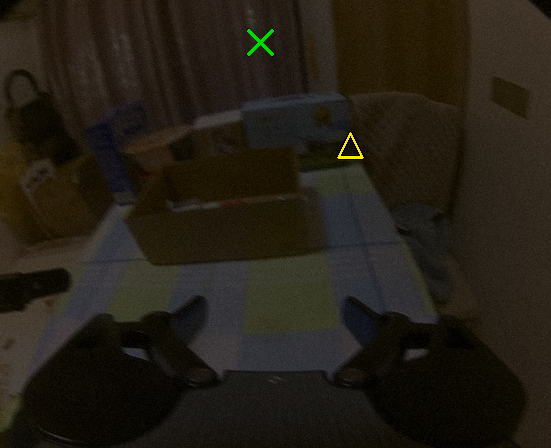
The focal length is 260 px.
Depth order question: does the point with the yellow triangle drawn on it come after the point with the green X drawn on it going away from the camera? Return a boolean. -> false
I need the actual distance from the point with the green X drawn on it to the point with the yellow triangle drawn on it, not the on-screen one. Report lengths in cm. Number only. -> 97.2
